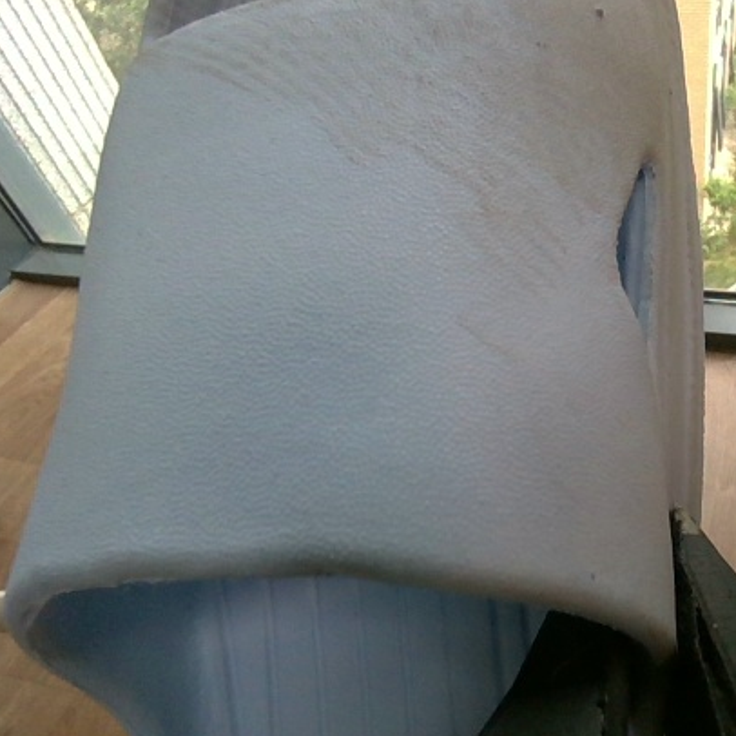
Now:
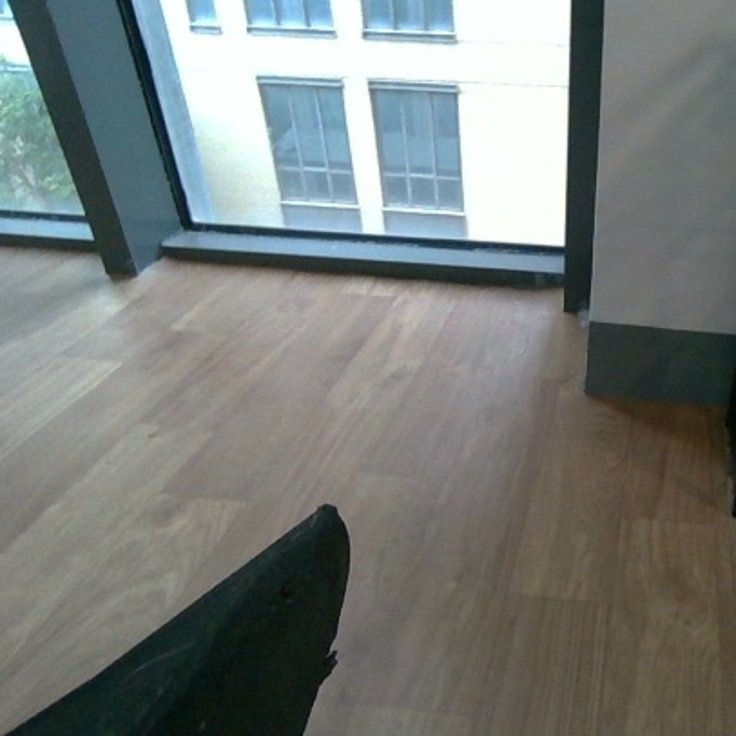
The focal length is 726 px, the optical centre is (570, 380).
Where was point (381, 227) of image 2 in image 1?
hidden
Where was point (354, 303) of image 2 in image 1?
hidden
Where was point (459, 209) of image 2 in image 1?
hidden
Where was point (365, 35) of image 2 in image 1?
out of view
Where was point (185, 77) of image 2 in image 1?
out of view
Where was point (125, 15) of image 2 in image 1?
out of view
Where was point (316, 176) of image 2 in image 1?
hidden
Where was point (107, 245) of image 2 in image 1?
hidden
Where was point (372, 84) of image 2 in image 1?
out of view
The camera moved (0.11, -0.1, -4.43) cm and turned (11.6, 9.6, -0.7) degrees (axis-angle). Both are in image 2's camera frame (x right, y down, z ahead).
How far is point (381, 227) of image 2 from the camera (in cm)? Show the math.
In image 1: hidden, so can't triangulate
Depth by eye ≈ 163.5 cm
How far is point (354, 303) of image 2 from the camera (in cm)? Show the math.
In image 1: hidden, so can't triangulate
Depth by eye ≈ 129.0 cm
